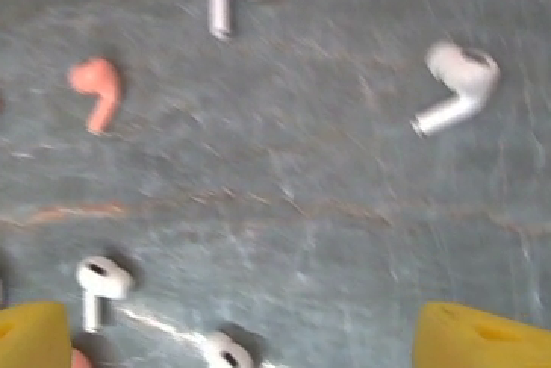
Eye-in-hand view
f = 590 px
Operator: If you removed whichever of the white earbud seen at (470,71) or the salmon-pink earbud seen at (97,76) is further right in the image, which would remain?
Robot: the salmon-pink earbud
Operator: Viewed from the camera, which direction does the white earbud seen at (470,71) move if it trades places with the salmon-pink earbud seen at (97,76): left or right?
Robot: left
